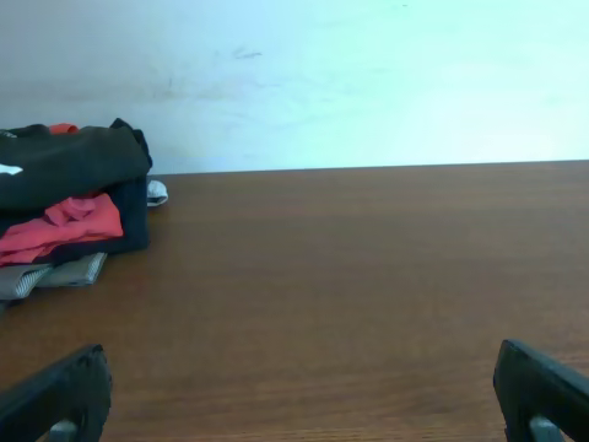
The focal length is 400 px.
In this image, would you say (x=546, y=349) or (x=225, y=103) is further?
(x=225, y=103)

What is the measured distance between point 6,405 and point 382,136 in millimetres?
591

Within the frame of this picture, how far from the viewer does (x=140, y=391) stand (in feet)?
0.94

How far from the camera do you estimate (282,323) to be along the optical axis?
33.9 cm

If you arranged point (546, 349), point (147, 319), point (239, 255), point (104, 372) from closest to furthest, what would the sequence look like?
point (104, 372) < point (546, 349) < point (147, 319) < point (239, 255)

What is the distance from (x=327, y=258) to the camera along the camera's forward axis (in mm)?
419

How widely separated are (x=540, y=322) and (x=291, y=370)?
0.22 m

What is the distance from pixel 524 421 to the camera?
3.24 inches

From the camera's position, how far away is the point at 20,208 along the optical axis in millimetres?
351

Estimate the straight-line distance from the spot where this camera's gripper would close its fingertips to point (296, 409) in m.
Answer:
0.20

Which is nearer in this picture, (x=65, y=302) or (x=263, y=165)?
(x=65, y=302)

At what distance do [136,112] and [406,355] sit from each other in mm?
493

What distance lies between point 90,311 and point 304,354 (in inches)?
7.77

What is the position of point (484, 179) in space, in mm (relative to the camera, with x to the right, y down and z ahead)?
(278, -60, 575)

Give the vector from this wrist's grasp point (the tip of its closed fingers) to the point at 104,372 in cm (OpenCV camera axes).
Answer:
(-4.6, 0.1, -0.2)

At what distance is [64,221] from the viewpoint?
0.39 meters

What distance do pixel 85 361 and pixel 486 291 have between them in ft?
1.18

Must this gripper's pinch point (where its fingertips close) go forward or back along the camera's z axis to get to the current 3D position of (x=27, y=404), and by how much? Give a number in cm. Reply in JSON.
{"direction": "back", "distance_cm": 2.6}

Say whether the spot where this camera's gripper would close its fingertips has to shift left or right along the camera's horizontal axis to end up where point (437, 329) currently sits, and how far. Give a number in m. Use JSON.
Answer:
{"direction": "right", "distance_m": 0.117}

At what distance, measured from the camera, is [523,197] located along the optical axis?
1.726 ft

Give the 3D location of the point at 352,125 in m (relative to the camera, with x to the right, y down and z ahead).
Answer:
(0.088, -0.143, 0.596)

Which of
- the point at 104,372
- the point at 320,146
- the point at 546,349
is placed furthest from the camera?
the point at 320,146

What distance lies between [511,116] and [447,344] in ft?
1.43

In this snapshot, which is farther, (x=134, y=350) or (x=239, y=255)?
(x=239, y=255)

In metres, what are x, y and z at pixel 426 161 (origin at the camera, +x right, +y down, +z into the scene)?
(0.210, -0.095, 0.626)

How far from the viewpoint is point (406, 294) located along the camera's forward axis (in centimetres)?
36.7

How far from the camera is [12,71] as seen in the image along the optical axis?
552 mm
